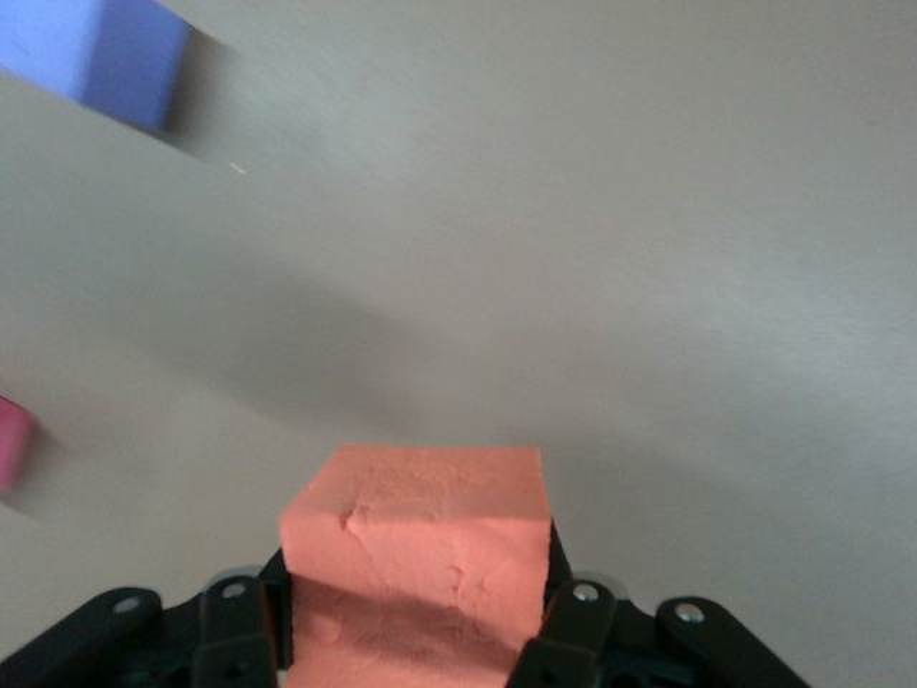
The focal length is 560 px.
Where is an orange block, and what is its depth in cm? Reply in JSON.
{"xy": [416, 548], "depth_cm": 11.9}
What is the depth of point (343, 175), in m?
0.296
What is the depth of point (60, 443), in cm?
34.4
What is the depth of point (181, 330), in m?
0.322
